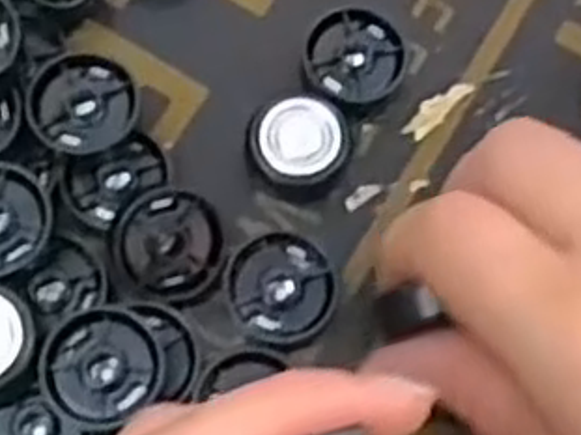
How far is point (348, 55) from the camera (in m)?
0.282
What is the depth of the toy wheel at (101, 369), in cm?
24.9
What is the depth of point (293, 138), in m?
0.270
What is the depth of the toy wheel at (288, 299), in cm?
26.5
